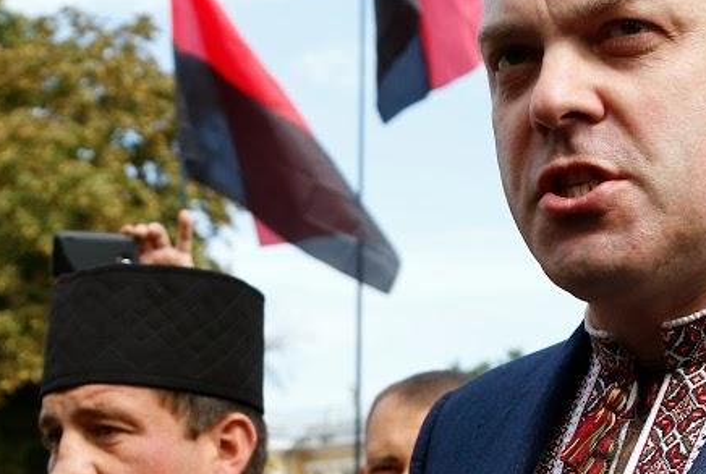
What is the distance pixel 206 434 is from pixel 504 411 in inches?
54.3

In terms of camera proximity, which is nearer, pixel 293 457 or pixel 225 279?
pixel 225 279

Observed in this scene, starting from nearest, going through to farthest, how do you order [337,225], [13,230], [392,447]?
1. [392,447]
2. [337,225]
3. [13,230]

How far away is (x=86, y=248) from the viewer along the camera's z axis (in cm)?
439

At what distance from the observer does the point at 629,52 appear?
2100mm

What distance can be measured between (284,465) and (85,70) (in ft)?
154

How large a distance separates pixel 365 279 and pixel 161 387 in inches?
228

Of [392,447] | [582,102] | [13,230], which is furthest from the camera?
[13,230]

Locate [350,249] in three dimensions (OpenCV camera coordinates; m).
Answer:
(-0.01, 0.06, 9.49)

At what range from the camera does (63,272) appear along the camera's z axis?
4.21 m

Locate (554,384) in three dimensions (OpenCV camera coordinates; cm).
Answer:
(25, 19, 243)

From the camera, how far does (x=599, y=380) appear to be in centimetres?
238

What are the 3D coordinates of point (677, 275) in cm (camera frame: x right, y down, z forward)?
(35, 4, 211)

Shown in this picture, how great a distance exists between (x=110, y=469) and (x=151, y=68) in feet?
95.9

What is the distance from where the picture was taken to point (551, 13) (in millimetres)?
2148

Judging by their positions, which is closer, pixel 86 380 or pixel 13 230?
pixel 86 380

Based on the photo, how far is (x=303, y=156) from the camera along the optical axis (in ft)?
31.0

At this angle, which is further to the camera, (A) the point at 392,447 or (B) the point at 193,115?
(B) the point at 193,115

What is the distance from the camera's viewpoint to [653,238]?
2077mm

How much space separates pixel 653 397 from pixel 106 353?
1.71 metres

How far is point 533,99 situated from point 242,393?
1.87 m

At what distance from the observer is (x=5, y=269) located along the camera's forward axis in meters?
29.5

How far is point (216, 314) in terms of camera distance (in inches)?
154
